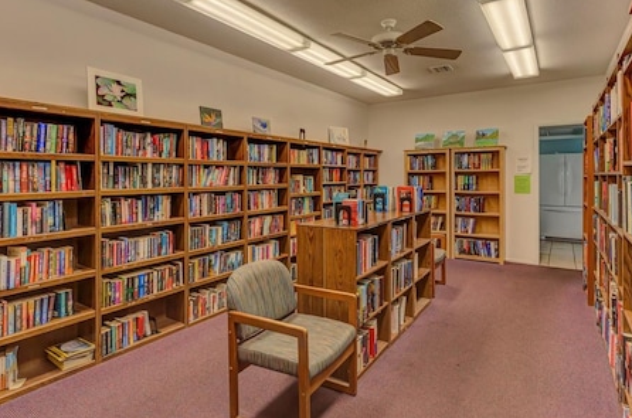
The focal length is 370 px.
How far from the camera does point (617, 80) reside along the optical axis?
1981 mm

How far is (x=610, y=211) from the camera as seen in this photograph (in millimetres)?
2479

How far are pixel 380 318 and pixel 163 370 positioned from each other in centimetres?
169

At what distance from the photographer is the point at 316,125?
5.80 m

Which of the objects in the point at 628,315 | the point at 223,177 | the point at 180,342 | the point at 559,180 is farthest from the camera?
the point at 559,180

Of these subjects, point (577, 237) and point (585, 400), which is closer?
point (585, 400)

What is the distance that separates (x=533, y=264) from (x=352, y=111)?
12.9ft

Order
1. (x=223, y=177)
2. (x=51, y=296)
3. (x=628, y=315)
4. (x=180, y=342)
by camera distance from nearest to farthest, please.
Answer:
(x=628, y=315)
(x=51, y=296)
(x=180, y=342)
(x=223, y=177)

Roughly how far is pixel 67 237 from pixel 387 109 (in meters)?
5.56

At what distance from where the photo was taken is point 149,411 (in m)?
2.40

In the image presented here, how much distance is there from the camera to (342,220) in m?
2.75

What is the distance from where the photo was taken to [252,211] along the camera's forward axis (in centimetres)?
428

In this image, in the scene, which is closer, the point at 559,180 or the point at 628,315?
the point at 628,315

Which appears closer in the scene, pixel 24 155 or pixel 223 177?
pixel 24 155

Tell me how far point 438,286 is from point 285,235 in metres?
2.02

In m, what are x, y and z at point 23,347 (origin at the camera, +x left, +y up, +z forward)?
(2.07, -0.97, 2.83)

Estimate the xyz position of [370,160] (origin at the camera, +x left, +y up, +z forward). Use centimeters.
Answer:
(-104, 93, 671)

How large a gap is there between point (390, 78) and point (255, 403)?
4.36m

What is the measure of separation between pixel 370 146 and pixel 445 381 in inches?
203

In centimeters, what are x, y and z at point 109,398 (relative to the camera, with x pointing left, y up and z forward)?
(131, -120, 255)

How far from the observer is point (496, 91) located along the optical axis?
5638mm

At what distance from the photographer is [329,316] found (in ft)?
8.59

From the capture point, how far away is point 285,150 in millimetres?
4639
